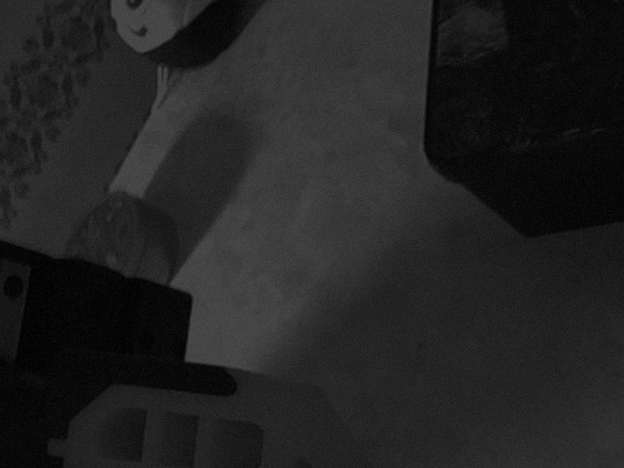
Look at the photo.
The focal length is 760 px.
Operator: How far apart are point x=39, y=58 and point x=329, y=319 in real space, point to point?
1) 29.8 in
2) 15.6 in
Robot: 2
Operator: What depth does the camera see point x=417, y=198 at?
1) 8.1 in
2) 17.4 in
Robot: 2
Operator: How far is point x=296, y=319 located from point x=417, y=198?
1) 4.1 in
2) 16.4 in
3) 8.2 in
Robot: 1
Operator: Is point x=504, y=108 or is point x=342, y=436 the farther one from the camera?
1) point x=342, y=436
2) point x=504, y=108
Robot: 2
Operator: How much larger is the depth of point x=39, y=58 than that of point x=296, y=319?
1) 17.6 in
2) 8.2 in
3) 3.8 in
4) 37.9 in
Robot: 2
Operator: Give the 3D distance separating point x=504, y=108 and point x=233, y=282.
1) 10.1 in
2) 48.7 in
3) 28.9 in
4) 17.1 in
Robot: 1
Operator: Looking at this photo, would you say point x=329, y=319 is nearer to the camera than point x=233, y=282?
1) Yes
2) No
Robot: 1
